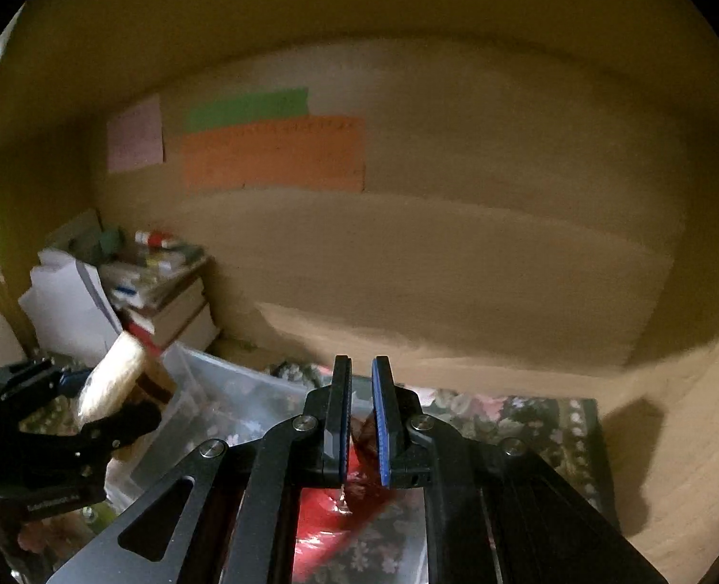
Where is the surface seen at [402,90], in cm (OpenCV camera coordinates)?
(3.2, -15.3, 18.5)

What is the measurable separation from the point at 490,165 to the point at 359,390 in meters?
0.242

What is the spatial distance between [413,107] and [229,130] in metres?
0.173

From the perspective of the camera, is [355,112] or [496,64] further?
[355,112]

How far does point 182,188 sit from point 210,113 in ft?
0.318

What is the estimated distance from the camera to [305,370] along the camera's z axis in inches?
12.58

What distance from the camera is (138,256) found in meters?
0.293

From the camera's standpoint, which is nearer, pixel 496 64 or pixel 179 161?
pixel 496 64

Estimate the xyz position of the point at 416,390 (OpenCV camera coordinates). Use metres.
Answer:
(0.060, 0.104, 0.294)

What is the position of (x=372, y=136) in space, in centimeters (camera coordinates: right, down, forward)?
(1.0, -12.3, 21.1)

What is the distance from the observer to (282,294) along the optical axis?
31.6cm

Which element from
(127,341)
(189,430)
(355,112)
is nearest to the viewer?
(127,341)

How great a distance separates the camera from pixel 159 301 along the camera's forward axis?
257mm

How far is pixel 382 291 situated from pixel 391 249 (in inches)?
1.73

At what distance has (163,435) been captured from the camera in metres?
0.217

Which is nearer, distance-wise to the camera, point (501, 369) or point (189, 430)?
point (189, 430)

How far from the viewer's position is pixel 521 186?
0.197 m

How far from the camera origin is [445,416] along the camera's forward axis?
27.2cm

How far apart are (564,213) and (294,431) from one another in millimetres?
245

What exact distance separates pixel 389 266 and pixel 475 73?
0.603 feet

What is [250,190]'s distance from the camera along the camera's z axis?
26.2cm

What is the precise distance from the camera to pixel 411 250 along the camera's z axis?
25.2 cm

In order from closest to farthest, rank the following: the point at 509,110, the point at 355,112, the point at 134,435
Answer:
the point at 134,435
the point at 509,110
the point at 355,112
